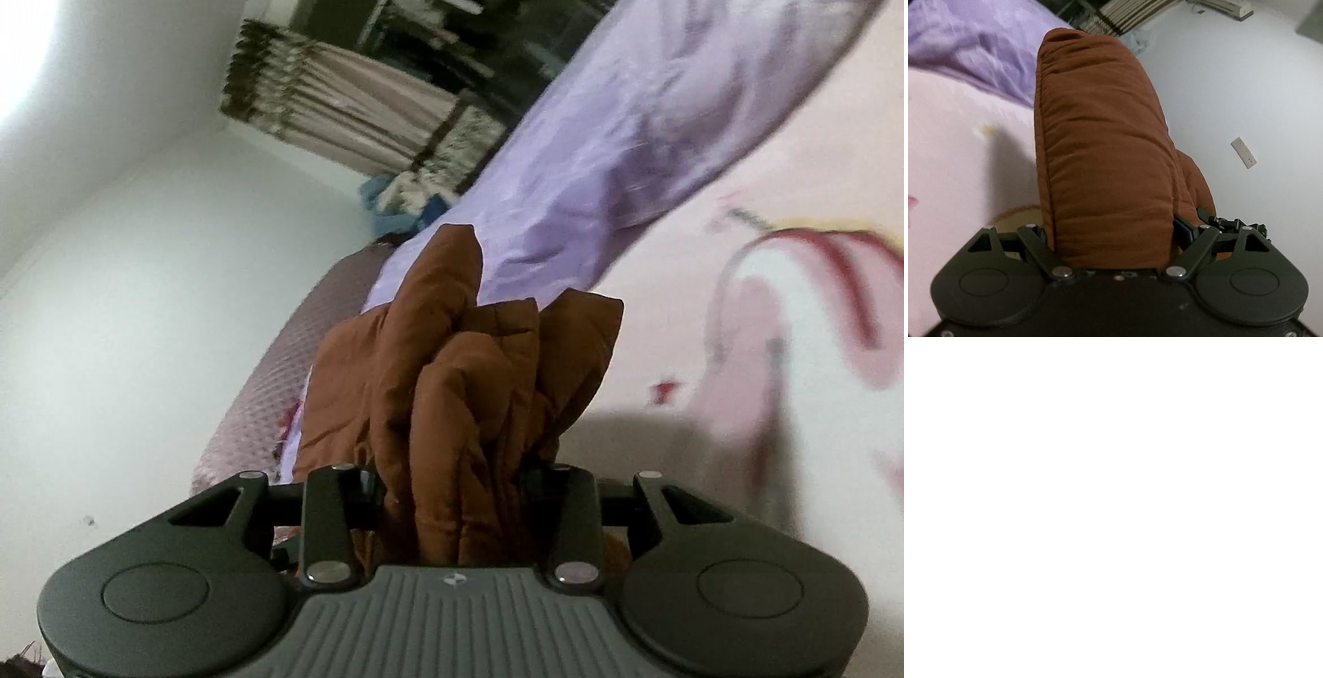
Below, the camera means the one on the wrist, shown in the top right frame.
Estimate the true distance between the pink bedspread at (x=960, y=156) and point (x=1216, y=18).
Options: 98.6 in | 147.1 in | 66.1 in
98.6 in
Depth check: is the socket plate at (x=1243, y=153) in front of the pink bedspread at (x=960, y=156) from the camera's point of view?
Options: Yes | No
No
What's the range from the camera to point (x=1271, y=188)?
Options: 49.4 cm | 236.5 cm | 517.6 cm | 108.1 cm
108.1 cm
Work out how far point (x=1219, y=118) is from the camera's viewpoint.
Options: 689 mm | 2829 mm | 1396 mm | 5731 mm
1396 mm
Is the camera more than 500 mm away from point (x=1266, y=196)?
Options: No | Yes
Yes
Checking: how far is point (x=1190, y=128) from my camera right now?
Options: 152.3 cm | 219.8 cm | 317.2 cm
152.3 cm
